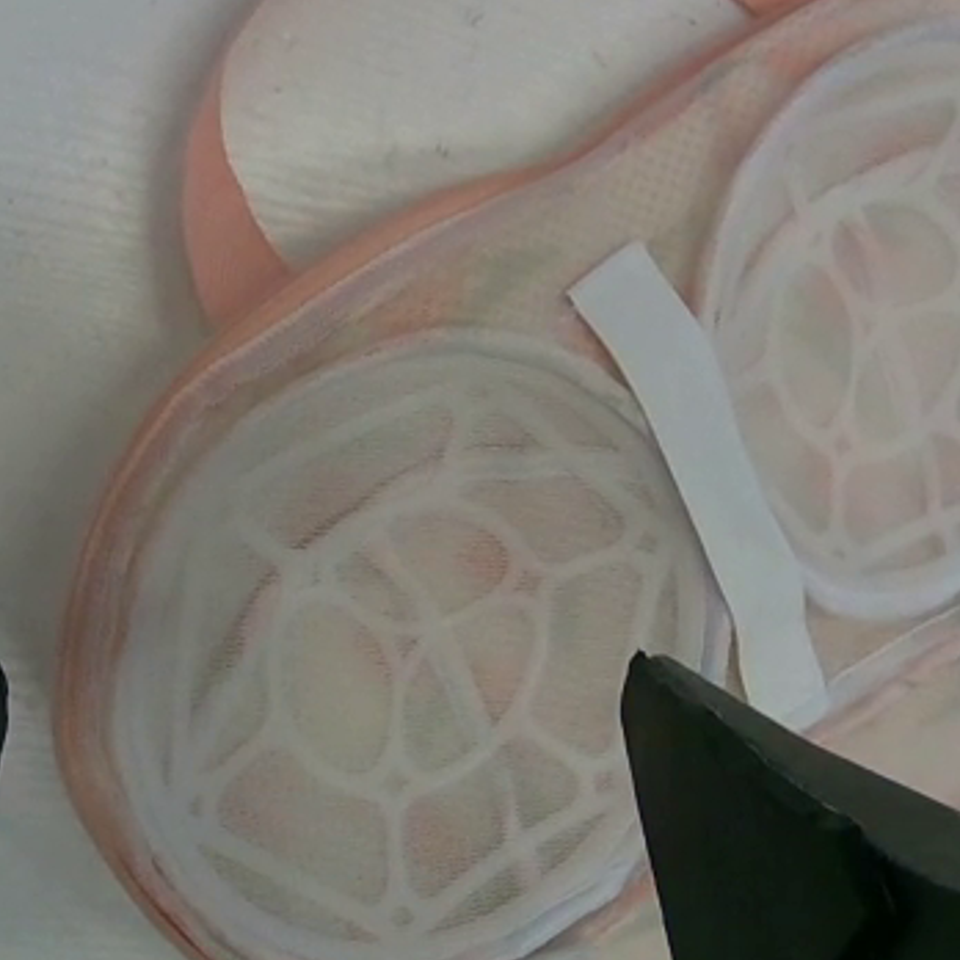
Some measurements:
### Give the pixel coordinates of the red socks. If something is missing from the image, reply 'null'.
null

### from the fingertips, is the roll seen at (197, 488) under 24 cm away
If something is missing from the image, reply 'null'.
null

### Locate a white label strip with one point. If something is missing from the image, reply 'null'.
(702, 484)

